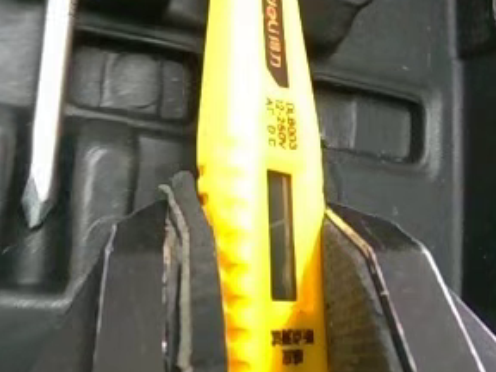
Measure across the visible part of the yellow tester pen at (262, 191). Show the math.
Actual size ≈ 1.7 cm
Edges: (199, 196), (323, 188)
Size in the image = √((323 - 199)² + (196 - 188)²) = 124 px
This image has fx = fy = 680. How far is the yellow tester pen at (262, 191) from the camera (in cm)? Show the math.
Distance = focal length · actual size / size in the image = 680 · 1.7 / 124 = 9.3 cm
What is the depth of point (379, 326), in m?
0.068
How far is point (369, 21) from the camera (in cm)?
13.1
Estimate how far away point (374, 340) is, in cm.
6.9
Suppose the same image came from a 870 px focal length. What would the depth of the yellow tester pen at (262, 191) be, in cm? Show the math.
Distance = focal length · actual size / size in the image = 870 · 1.7 / 124 = 11.9 cm
